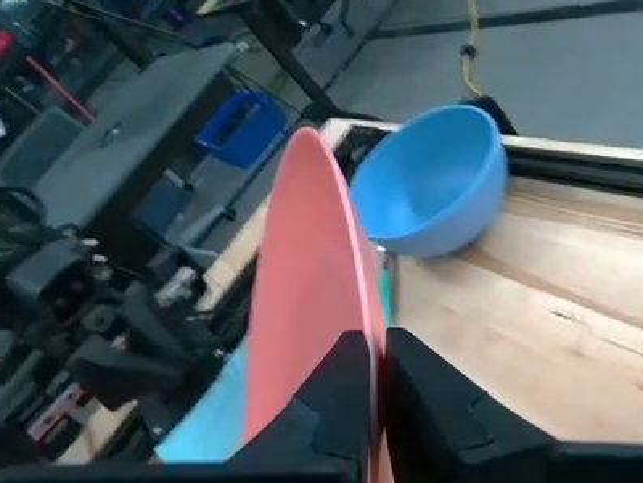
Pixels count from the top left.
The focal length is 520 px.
Say the depth of the surface at (187, 192). Report lengths in cm. A rough figure will do. Say it as you would aloud.
Answer:
Three hundred twenty-two centimetres.
Say the depth of the surface at (339, 5). Report lengths in cm. A rough figure will do. Say it as you would aloud.
Answer:
Three hundred sixty centimetres.
Say the depth of the surface at (531, 377). Report lengths in cm. A rough figure will do. Say it as you would aloud.
Answer:
Thirty-six centimetres.
